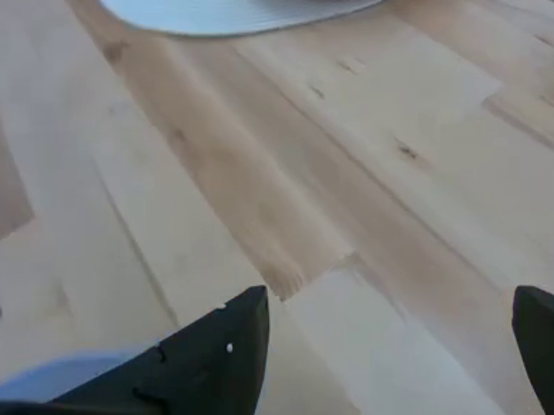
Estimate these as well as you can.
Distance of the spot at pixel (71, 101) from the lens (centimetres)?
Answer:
approximately 35.5 cm
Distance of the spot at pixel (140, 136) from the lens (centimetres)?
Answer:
approximately 31.3 cm
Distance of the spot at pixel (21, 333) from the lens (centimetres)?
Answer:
approximately 25.2 cm
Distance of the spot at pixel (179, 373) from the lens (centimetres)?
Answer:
approximately 6.8 cm
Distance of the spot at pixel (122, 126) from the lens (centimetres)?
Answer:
approximately 32.3 cm
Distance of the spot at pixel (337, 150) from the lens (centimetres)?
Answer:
approximately 26.0 cm
